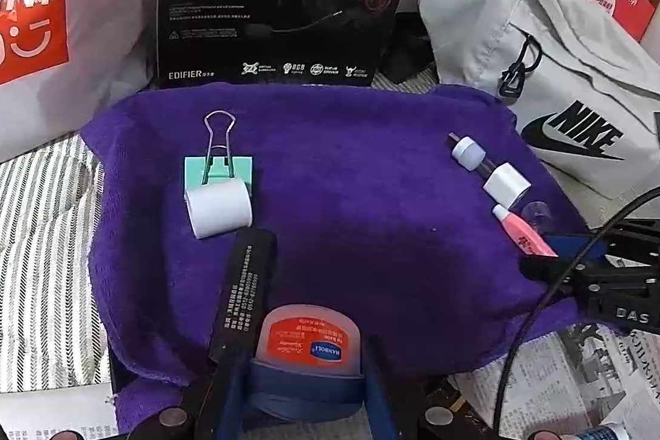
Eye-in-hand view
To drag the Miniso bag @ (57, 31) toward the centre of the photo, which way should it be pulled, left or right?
right
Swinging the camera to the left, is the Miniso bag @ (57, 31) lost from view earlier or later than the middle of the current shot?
later
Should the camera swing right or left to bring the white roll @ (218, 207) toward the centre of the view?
left
